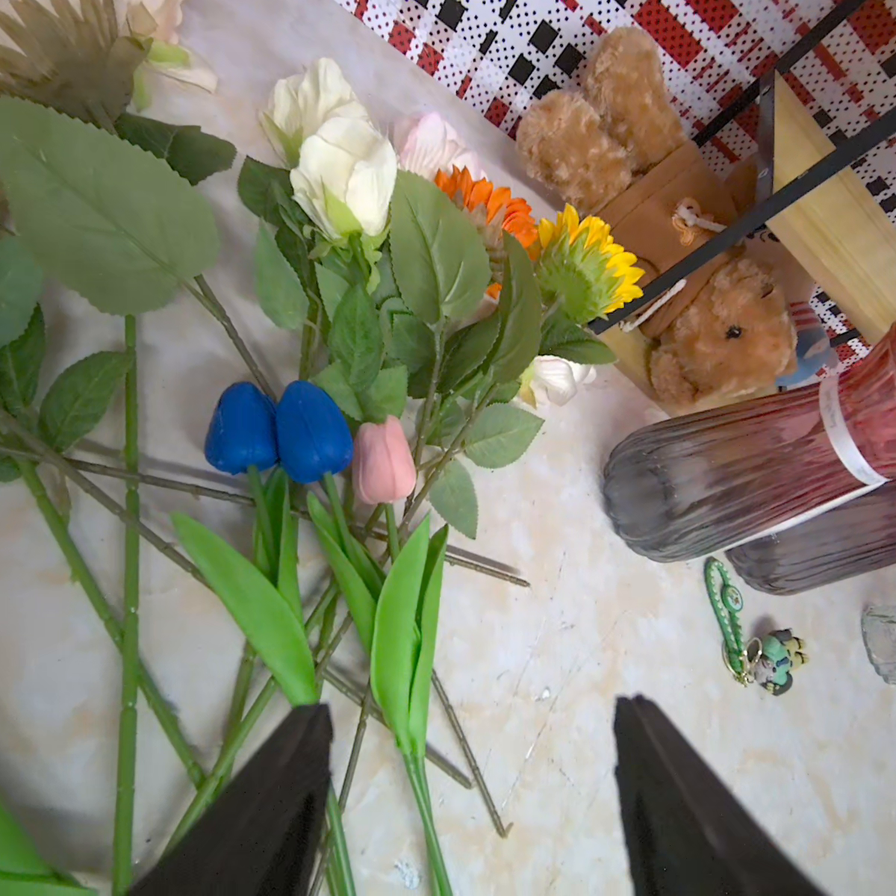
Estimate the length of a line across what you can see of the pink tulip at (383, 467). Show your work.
Physical size ≈ 3.9 cm
Edge pixels: (378, 424), (388, 503)
Apparent size = √((388 - 378)² + (503 - 424)²) = 80 px
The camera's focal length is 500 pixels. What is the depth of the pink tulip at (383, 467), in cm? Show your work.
Depth = focal length · physical size / apparent size = 500 · 3.9 / 80 = 24.4 cm
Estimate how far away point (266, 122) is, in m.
0.328
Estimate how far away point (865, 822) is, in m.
0.461
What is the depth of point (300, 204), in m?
0.291
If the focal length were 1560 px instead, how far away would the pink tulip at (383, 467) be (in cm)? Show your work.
Depth = focal length · physical size / apparent size = 1560 · 3.9 / 80 = 76.0 cm
